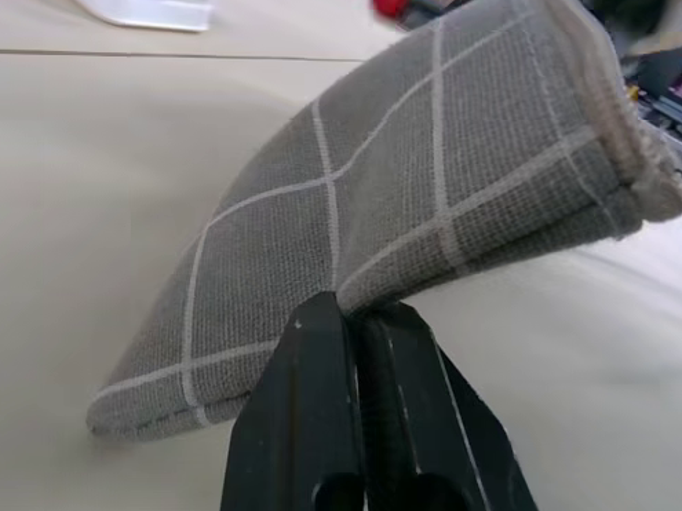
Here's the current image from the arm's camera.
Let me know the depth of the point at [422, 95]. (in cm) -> 11.0 centimeters.
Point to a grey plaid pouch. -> [445, 178]
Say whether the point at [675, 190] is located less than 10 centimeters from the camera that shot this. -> Yes.
